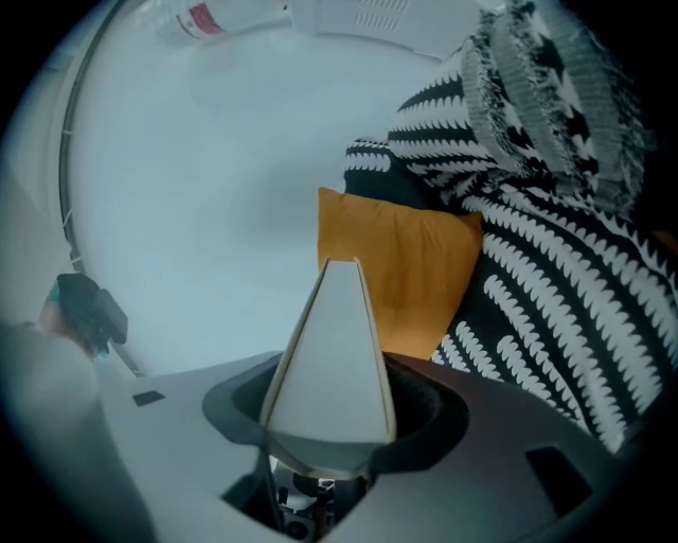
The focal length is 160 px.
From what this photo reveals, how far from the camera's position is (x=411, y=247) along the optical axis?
0.944 feet

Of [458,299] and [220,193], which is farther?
[220,193]

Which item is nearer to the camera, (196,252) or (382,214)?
(382,214)

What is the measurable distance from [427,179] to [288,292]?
559mm

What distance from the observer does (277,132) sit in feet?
1.167

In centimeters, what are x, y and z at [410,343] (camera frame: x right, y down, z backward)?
(18.5, 17.4, -36.8)

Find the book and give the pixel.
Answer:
(333,361)

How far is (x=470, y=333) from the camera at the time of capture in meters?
0.276

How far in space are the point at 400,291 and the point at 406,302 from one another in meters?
0.031

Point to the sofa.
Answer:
(550,309)

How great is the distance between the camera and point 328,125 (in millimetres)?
357

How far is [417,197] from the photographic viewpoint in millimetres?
343

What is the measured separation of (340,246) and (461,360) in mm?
380

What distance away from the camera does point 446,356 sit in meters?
0.340

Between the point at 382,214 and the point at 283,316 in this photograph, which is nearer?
the point at 382,214

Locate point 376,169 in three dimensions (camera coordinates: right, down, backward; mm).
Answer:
(96, -260, -347)

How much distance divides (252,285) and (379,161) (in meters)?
0.578

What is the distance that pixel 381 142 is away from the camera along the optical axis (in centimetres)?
33.2

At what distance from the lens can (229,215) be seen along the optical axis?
1.489 ft
